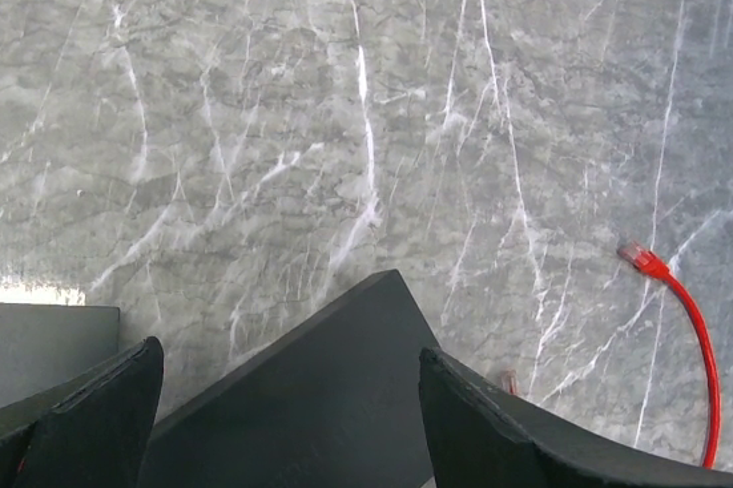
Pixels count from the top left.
How far am I from the red connector located at (644, 258), measured at the fingertips?
Answer:
323 millimeters
